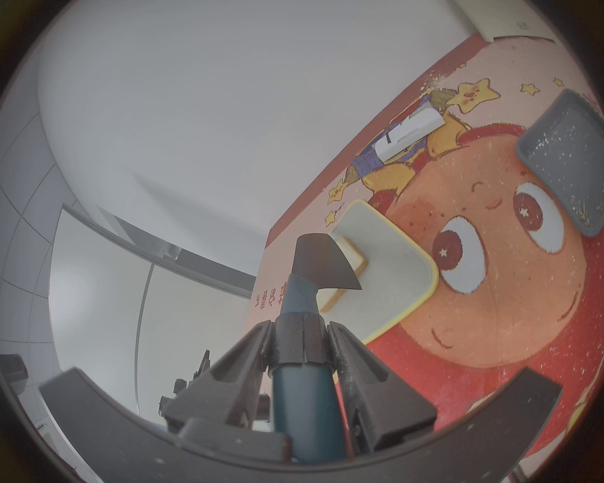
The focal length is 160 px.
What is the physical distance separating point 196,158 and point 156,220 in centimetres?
80.9

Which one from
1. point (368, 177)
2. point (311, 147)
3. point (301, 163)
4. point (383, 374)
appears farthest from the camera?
point (301, 163)

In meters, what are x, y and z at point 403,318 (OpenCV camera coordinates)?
(0.096, 0.073, 0.130)

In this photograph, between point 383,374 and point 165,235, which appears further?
point 165,235

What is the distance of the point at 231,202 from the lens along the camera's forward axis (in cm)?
68.9

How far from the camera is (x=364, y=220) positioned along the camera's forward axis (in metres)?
0.232

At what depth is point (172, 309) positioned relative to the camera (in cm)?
50.5

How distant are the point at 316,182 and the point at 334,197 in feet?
0.575

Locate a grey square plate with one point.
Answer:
(562, 159)

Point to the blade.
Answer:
[321, 260]

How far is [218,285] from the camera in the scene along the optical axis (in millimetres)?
594

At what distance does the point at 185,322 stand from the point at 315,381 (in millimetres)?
707

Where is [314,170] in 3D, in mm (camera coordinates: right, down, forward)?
(42, -227, 497)

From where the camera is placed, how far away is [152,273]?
48.1 centimetres

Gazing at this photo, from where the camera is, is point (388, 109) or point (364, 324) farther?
point (388, 109)

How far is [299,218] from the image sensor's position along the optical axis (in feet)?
1.631

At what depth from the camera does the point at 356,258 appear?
0.665 feet

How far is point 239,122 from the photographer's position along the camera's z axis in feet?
1.264

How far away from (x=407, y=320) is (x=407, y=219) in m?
0.112

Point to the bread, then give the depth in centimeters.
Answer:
(355, 256), 20.6 centimeters
